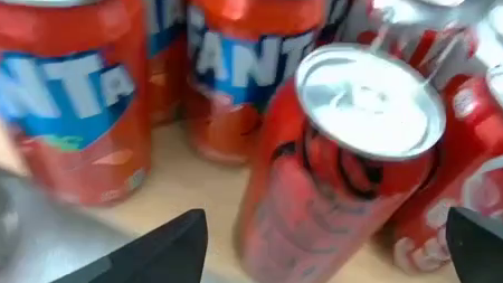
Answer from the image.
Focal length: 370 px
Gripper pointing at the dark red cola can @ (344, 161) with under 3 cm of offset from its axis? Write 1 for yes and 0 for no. 1
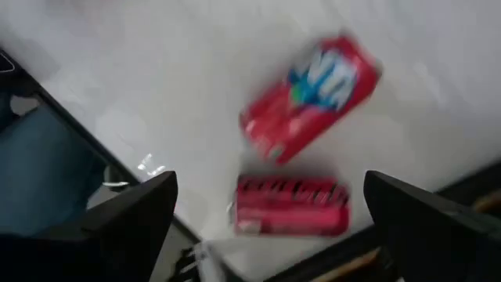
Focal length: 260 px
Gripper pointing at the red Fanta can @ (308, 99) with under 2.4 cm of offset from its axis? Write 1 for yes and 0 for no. 0
